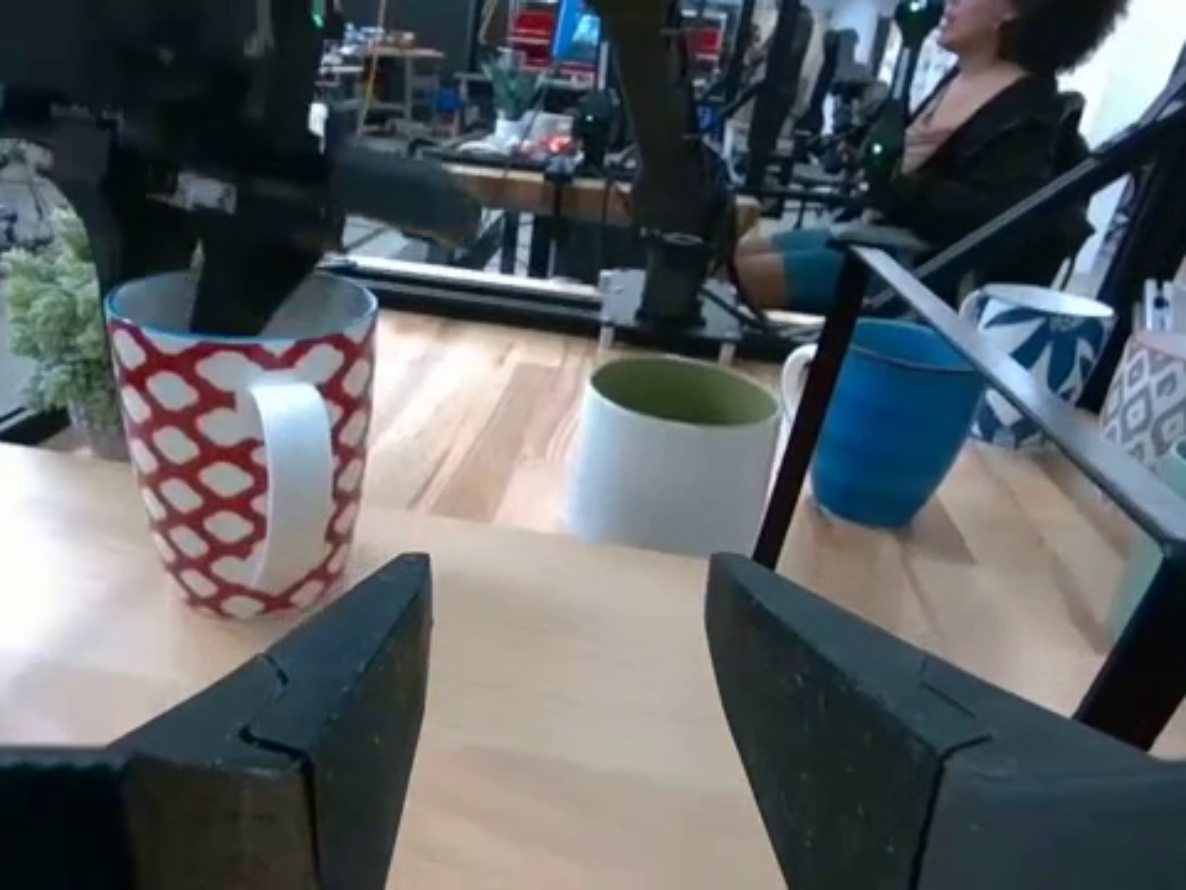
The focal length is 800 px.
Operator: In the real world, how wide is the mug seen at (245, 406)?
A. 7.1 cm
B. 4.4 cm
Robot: A
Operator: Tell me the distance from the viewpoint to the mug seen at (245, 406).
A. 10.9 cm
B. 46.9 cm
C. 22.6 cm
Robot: C
